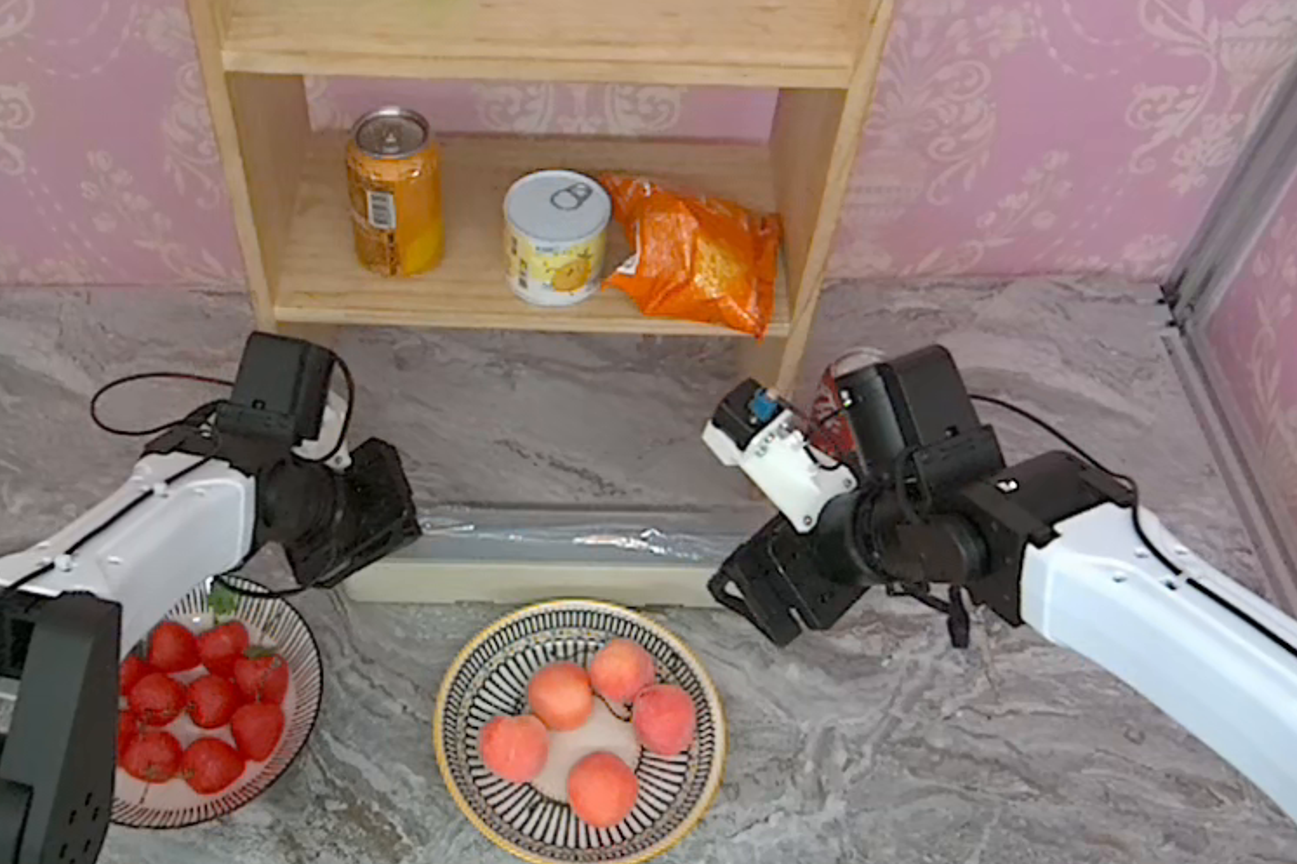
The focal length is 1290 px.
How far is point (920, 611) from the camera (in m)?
1.01
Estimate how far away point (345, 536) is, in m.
0.86
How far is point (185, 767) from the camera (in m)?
0.90
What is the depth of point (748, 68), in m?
0.76
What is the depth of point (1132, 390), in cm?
115.8
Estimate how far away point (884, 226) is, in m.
1.20
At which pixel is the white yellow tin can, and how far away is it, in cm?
(553, 219), 90.3 cm
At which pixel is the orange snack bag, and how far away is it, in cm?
(718, 263), 88.6 cm
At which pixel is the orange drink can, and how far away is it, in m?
(393, 159), 0.866 m
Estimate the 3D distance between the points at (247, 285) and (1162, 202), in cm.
84.4
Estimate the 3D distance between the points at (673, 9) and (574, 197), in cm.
16.5
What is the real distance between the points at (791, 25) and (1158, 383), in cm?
60.0
